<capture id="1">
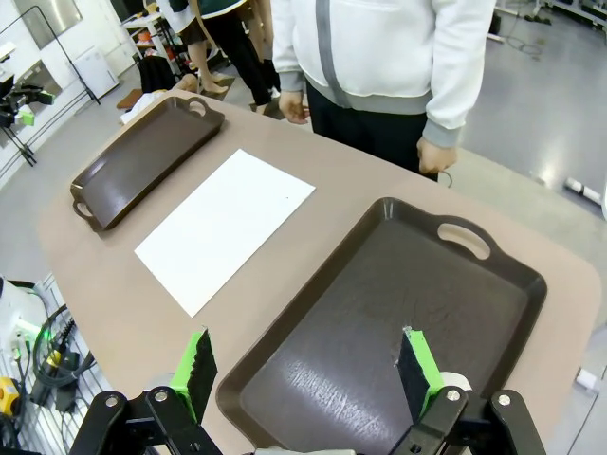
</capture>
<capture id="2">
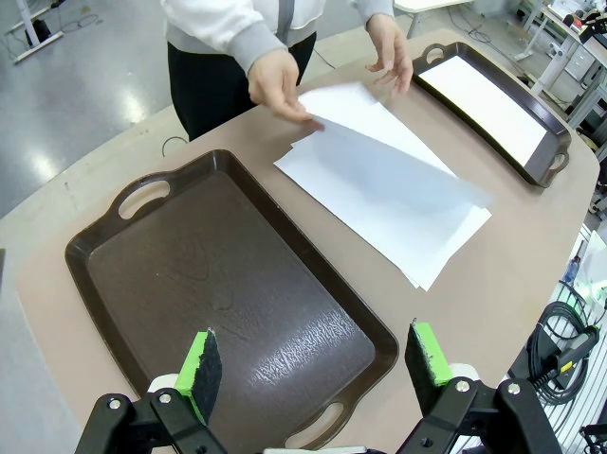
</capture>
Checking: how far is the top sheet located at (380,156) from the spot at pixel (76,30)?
3.01 m
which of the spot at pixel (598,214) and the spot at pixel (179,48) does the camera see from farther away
the spot at pixel (598,214)
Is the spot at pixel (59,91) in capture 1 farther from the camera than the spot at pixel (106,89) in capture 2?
yes
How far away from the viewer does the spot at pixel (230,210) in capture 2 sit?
0.47 m
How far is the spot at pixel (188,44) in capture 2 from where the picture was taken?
0.56 m
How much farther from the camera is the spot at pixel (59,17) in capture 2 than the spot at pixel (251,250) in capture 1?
1.65 m
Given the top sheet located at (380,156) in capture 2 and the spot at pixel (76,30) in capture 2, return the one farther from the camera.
the spot at pixel (76,30) in capture 2
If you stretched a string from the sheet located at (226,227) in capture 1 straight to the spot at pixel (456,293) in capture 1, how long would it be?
0.39 m
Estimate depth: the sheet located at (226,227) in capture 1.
0.58 m
